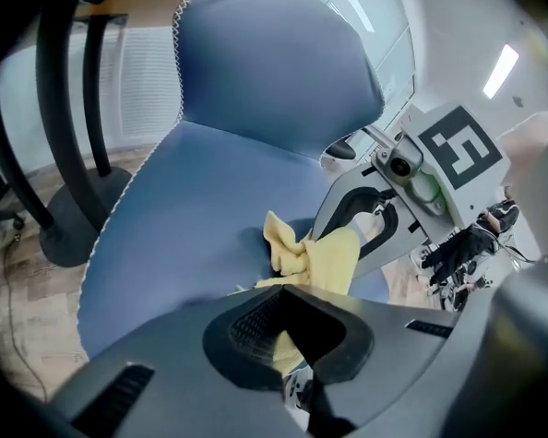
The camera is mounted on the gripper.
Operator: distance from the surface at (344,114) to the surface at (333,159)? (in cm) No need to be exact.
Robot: Looks like 224 cm.
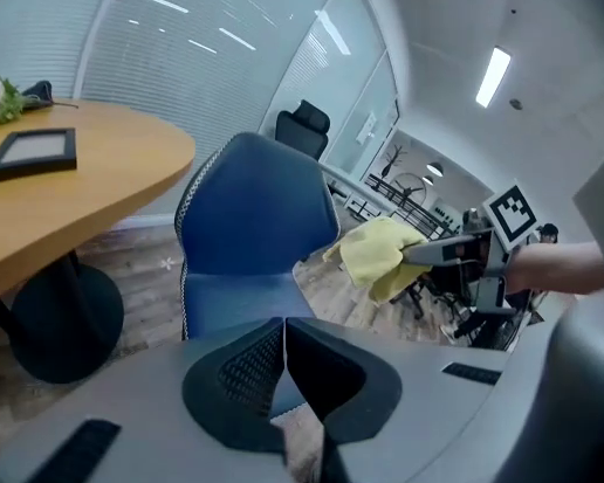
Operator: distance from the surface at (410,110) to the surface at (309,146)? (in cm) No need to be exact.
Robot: Looks like 339 cm.
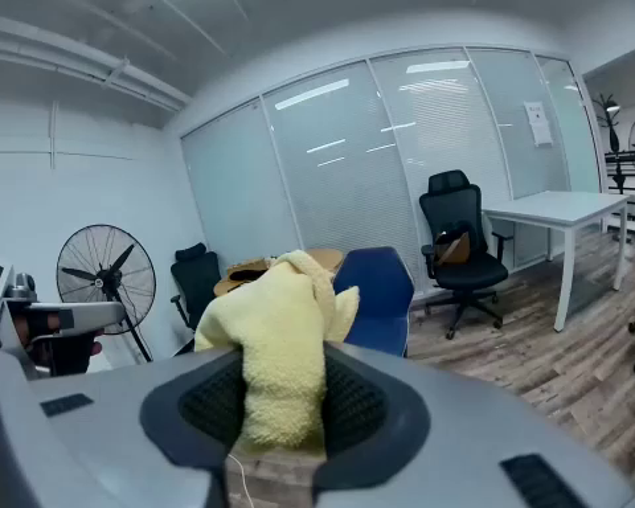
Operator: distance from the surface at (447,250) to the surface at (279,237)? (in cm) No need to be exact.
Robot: Looks like 143 cm.
